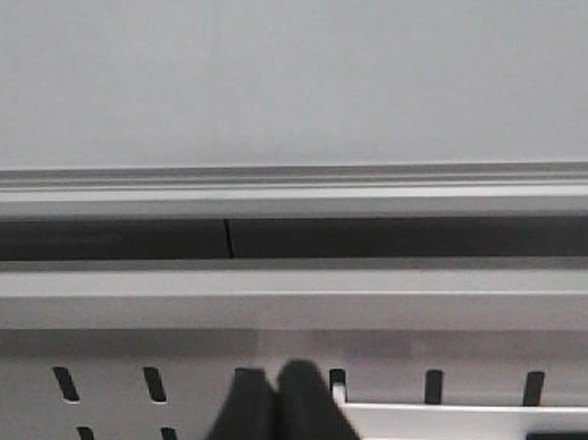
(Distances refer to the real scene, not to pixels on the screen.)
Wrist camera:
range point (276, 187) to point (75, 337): 0.128 metres
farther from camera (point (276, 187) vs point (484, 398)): point (484, 398)
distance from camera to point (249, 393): 0.102 metres
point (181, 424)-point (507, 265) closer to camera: point (507, 265)
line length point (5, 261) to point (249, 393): 0.224 metres
